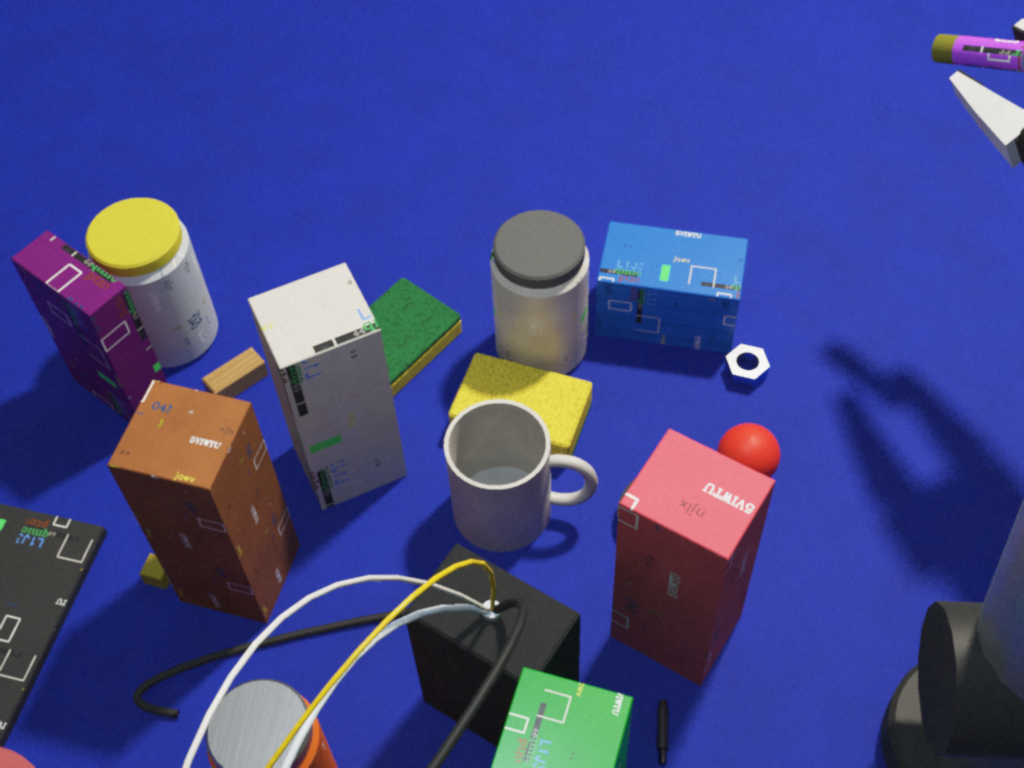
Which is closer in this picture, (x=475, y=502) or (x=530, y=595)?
(x=530, y=595)

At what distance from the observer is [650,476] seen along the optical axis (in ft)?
2.800

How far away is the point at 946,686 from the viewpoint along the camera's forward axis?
0.825m

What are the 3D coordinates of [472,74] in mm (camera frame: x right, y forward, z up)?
(-41, 1371, 319)

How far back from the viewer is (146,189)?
1292 mm

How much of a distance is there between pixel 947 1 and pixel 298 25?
0.692 m

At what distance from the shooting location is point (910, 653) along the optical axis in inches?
39.11

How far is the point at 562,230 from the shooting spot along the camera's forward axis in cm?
106.2

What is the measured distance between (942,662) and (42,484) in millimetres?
718

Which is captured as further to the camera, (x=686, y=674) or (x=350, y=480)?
(x=350, y=480)

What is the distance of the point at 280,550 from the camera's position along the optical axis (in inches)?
40.07

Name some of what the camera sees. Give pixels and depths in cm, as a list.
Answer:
- box (686, 554): 84.3 cm

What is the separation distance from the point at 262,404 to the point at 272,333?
219 millimetres

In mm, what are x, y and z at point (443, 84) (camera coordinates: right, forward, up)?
(-70, 1363, 307)

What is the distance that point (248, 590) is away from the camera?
3.210ft

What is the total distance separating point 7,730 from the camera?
0.975 metres

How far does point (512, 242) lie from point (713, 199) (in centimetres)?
28.7

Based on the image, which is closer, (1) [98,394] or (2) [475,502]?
(2) [475,502]
